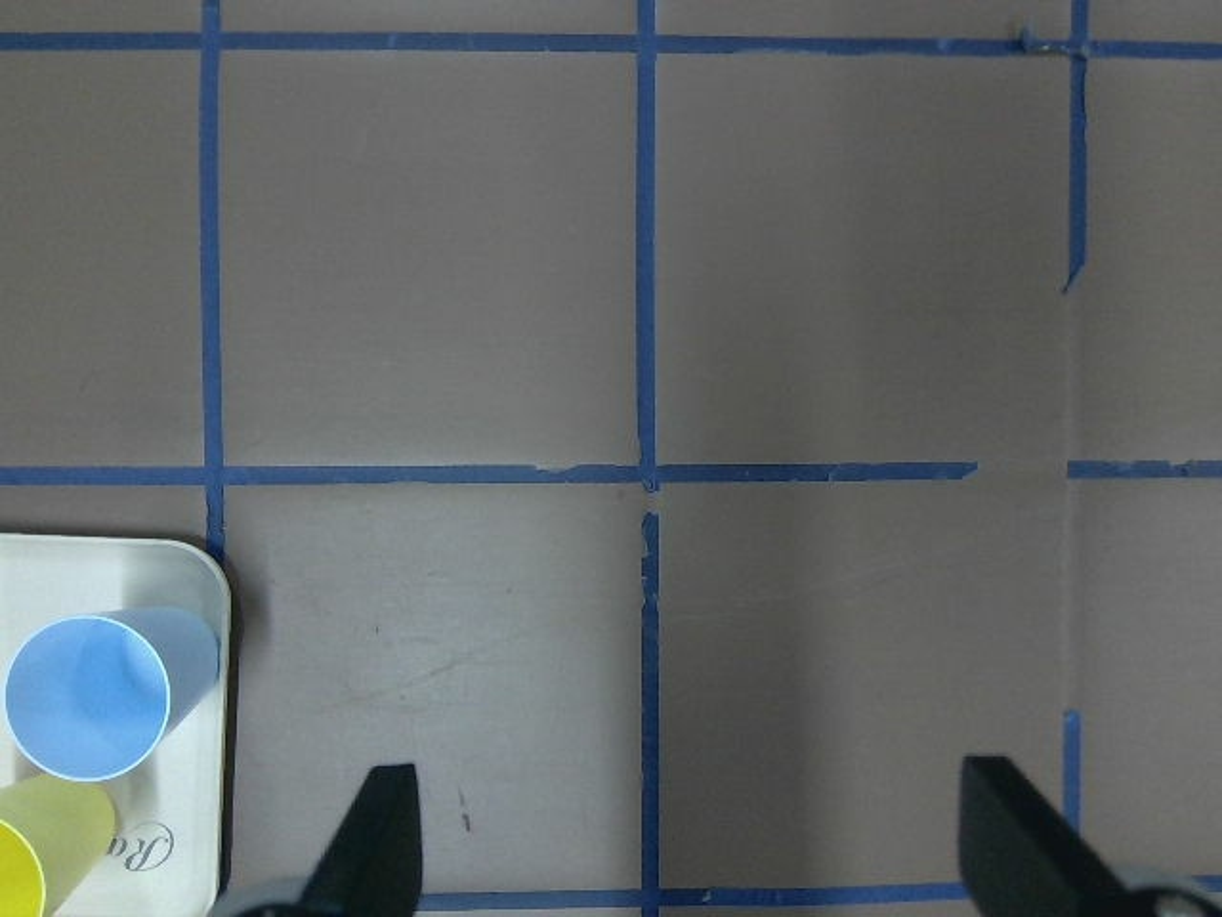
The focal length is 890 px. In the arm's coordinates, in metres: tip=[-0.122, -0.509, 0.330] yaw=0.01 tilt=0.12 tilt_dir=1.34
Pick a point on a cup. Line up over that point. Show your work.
Cup: pixel (100, 686)
Going straight down, the gripper lands at: (627, 569)
Offset right in the image ≈ -0.279 m
Offset up in the image ≈ -0.051 m
Image right, in the arm's axes = (cos(yaw), sin(yaw)) = (cos(0.01), sin(0.01)) = (1.000, 0.010)
Image up, in the arm's axes = (-sin(yaw), cos(yaw)) = (-0.010, 1.000)
Move = offset right × image right + offset up × image up = -0.279 × (1.000, 0.010) + (-0.051) × (-0.010, 1.000) = (-0.278, -0.054) m
Goal = tip + move = (-0.122, -0.509) + (-0.278, -0.054) = (-0.400, -0.563) m
Distance to move = √((-0.278)² + (-0.054)²) = 0.283 m
Lined up to begin with (within 0.02 m)? 0.283 ≥ 0.02, so no
